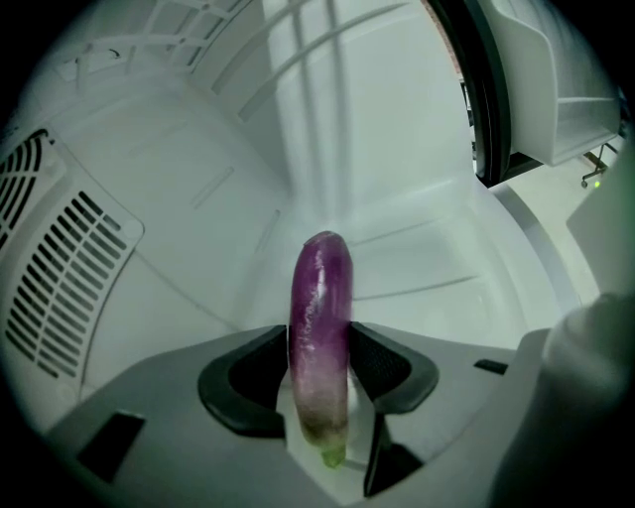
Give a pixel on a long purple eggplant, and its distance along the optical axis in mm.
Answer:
[319,326], 82 mm

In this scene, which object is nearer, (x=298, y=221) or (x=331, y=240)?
(x=331, y=240)

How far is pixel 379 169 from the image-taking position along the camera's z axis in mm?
135

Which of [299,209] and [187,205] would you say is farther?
[299,209]

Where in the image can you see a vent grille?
[54, 267]

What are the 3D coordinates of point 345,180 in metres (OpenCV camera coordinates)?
(0.028, -0.078, 0.149)

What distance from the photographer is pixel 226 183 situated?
0.10 meters

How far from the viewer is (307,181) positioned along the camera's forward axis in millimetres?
151

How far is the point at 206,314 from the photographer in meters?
0.08

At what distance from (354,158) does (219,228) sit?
5.22 inches

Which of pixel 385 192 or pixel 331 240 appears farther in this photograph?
pixel 385 192

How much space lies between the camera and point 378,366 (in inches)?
2.53

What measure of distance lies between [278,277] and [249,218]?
5.6 cm

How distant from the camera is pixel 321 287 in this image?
0.09 metres

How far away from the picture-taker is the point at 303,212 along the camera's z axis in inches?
6.85

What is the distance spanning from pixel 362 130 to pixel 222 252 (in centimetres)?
15.0

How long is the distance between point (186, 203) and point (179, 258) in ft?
0.12

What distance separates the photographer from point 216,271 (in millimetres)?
87

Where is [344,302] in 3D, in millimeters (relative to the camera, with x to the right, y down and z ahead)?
(16, 31, 92)
